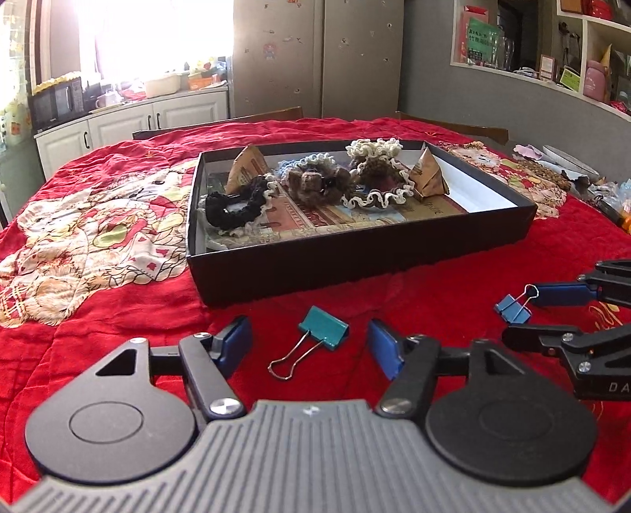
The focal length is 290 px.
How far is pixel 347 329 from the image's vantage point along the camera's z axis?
161 mm

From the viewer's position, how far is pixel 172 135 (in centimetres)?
51.7

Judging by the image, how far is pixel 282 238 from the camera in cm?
23.3

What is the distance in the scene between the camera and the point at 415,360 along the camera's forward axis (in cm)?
8.2

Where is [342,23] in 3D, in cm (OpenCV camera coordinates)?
(15.1, -114.3, 114.3)

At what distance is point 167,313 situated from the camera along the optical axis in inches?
6.77

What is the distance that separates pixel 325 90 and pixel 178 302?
1.45 m

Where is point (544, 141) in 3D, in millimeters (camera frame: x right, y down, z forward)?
(852, -400, 771)

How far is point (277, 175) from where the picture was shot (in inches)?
13.50

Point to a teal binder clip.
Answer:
(322, 332)

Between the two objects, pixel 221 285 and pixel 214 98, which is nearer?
pixel 221 285

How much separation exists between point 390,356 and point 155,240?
0.720 feet

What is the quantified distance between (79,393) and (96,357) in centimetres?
11.2

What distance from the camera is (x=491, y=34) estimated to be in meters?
0.85

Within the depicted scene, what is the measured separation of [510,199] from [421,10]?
156.4 centimetres

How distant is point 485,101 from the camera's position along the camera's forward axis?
39.22 inches

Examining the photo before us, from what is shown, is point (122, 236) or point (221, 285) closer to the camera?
point (221, 285)

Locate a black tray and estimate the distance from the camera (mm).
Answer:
(355, 260), 192 mm

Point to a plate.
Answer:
[568,165]

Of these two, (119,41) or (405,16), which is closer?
(405,16)
